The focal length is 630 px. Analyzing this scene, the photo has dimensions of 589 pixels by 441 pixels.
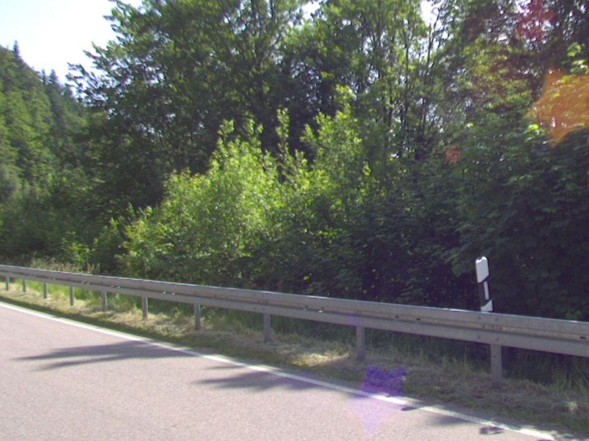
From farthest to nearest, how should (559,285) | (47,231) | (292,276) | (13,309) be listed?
(47,231)
(13,309)
(292,276)
(559,285)

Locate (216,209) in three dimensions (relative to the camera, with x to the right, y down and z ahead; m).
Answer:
(-1.81, -0.26, 15.82)

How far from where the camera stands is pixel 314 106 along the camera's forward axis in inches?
1332

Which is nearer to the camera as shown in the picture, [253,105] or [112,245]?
[112,245]

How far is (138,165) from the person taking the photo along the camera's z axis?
40.3 meters

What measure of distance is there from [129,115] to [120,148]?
434 inches

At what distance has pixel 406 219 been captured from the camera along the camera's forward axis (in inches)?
521

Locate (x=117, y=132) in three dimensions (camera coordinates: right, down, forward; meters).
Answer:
(-10.86, -5.40, 42.22)

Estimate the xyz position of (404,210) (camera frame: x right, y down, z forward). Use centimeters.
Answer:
(219, -20, 1238)

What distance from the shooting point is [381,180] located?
1417 centimetres

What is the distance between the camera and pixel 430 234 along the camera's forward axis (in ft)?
36.9

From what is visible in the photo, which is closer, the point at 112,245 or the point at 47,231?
the point at 112,245

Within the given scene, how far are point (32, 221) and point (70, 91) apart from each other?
11428 millimetres

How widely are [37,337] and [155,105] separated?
33625 mm

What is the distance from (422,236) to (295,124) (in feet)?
73.9

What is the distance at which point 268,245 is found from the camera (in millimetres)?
14603

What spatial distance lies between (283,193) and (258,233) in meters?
2.22

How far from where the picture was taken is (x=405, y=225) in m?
13.1

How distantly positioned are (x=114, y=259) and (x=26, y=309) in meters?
9.35

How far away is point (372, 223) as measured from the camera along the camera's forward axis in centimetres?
1165

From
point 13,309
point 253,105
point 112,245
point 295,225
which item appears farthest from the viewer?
point 253,105

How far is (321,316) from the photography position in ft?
26.7

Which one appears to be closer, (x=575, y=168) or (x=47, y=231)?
(x=575, y=168)
